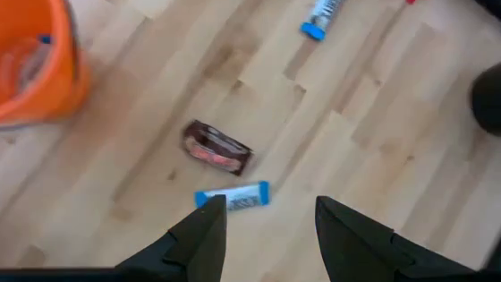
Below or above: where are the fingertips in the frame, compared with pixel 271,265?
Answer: In the frame, the fingertips are above pixel 271,265.
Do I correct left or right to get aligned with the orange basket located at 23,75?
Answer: To reach the orange basket located at 23,75, the hand has to go left.
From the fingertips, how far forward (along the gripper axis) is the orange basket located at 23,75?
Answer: The forward offset of the orange basket located at 23,75 from the gripper's fingertips along the gripper's axis is 25.3 centimeters.
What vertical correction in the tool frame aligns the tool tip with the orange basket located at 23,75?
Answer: In the wrist view, the vertical jog that puts the tool tip in line with the orange basket located at 23,75 is 3.1 centimeters up.
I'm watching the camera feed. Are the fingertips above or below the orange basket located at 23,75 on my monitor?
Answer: The fingertips appear below the orange basket located at 23,75 in the frame.
